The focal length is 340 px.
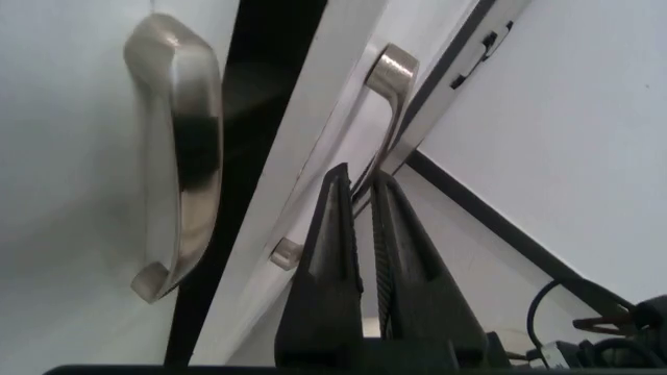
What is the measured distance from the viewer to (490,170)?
855mm
